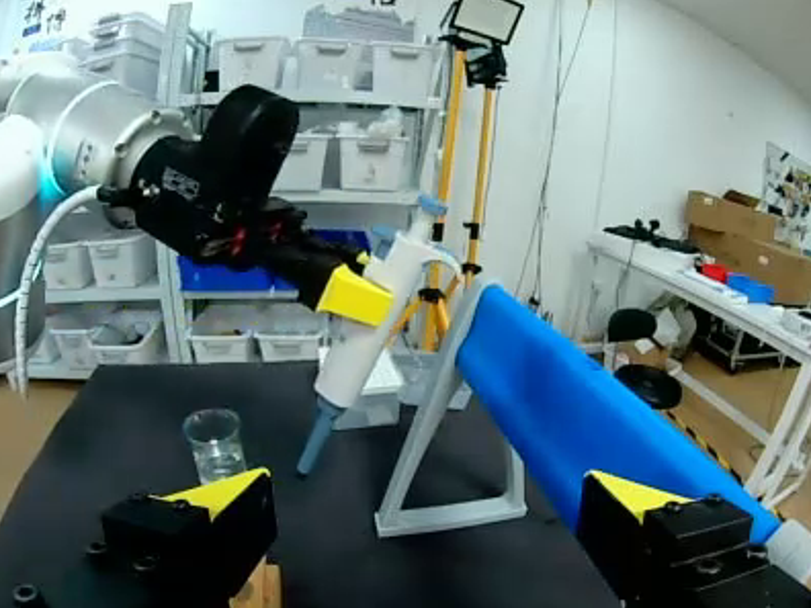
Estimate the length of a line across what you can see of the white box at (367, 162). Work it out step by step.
Physical span ≈ 25.6 cm
Opposite edges: (340, 162), (404, 162)
Apparent span = 404 - 340 = 64 px
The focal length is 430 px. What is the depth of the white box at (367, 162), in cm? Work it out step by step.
Depth = focal length * physical span / apparent span = 430 * 25.6 / 64 = 172.0 cm
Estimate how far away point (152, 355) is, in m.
1.705
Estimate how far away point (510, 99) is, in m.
2.225
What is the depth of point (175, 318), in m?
1.706
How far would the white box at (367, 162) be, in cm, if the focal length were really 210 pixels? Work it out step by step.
Depth = focal length * physical span / apparent span = 210 * 25.6 / 64 = 84.0 cm
